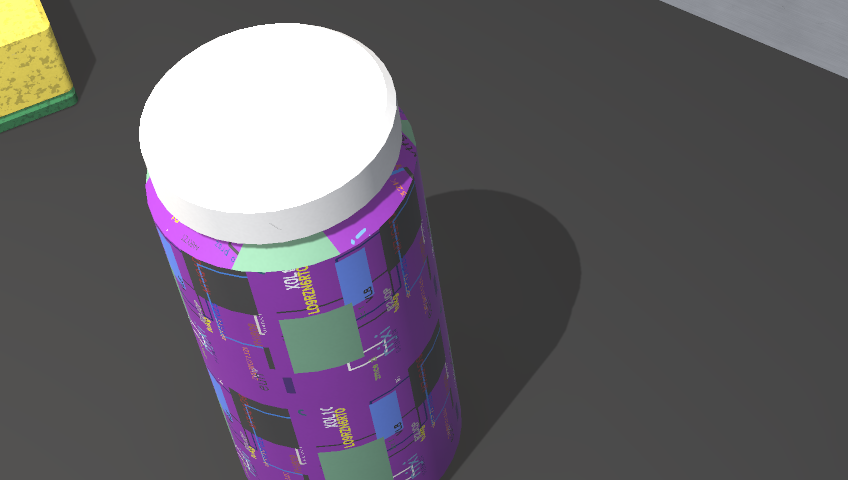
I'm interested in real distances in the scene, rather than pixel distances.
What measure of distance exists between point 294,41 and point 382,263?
0.06 m

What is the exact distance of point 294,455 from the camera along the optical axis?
1.519 ft

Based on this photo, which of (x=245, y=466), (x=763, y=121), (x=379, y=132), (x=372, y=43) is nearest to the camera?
(x=379, y=132)

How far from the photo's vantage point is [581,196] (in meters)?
0.57

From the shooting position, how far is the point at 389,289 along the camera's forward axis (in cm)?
42.2

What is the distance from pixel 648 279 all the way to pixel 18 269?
0.21 m

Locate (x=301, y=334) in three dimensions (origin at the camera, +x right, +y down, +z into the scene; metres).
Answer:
(-0.030, 0.023, 0.419)

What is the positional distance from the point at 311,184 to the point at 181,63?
0.178ft

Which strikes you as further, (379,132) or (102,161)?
(102,161)

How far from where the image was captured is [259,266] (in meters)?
0.40

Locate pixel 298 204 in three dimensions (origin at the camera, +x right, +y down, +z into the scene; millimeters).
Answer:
(-28, -8, 388)

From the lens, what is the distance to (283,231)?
0.39m

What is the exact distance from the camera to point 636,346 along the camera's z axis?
1.722 feet

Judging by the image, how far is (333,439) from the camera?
45.5 centimetres

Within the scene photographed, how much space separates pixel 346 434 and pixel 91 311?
13.8 centimetres

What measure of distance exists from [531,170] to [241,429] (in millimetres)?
156

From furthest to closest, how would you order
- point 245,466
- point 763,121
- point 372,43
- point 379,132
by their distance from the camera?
1. point 372,43
2. point 763,121
3. point 245,466
4. point 379,132

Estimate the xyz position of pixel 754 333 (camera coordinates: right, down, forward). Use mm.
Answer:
(100, 28, 523)

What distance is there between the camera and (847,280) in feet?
1.75

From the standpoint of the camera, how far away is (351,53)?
1.361 ft

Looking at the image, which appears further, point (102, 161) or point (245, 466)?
point (102, 161)

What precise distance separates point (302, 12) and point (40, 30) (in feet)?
0.33
